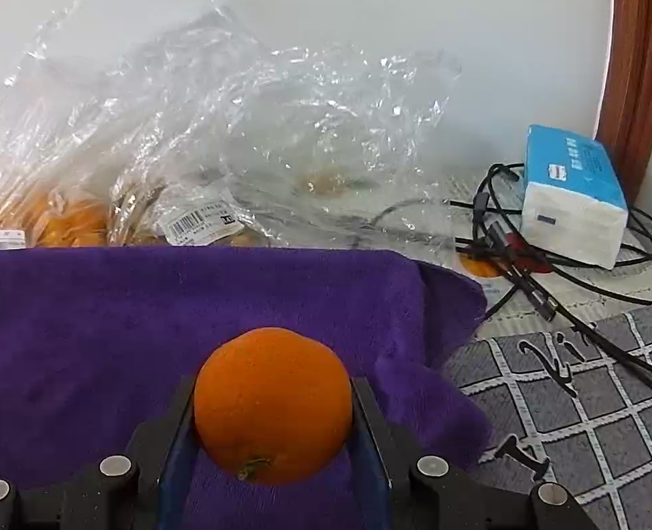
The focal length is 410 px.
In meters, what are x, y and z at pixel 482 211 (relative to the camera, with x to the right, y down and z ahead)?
(0.131, -0.045, 0.327)

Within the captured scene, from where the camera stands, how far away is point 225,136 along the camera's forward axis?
0.959ft

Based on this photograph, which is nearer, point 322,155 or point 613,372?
point 613,372

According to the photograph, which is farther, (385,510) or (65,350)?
(65,350)

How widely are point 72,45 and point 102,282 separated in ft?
0.716

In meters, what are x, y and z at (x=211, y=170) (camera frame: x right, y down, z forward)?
(-0.083, -0.070, 0.289)

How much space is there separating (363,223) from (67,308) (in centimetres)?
22.2

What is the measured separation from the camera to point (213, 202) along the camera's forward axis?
27.2 centimetres

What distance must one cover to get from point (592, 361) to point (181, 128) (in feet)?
1.103

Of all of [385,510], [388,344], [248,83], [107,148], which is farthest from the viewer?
[107,148]

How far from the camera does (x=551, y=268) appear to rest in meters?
0.281

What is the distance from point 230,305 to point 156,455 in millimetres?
176

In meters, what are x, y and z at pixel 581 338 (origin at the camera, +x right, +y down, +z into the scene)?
(0.170, 0.045, 0.232)

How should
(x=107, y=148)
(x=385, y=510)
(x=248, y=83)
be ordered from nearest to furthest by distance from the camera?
(x=385, y=510) < (x=248, y=83) < (x=107, y=148)

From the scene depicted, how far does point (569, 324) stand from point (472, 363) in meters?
0.087

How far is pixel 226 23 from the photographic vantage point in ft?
0.940

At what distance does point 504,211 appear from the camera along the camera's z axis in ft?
1.117

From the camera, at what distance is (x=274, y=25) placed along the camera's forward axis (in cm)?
30.3

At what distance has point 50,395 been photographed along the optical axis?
196mm

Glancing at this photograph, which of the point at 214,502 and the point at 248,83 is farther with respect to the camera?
the point at 248,83

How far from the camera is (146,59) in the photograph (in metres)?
0.281

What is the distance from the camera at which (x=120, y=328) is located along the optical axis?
9.37 inches

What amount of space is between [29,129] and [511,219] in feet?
1.383
